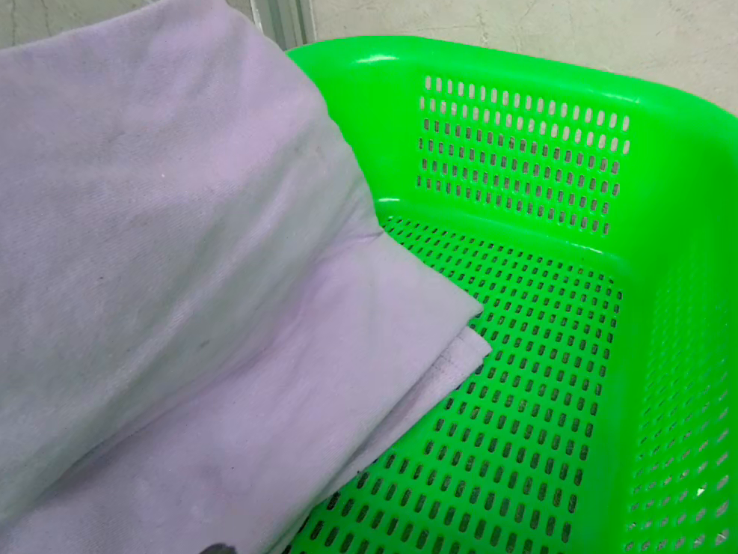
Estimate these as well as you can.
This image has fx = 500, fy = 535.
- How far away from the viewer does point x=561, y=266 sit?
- Roughly 29.6 centimetres.
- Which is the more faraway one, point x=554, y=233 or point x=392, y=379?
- Point x=554, y=233.
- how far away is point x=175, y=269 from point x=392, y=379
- Roughly 9.7 centimetres.
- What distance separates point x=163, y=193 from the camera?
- Roughly 19.7 centimetres.
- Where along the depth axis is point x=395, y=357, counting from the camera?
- Roughly 24.2 centimetres.
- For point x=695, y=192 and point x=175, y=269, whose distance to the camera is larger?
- Point x=695, y=192.
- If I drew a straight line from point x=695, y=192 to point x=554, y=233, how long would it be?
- Roughly 9.0 centimetres.
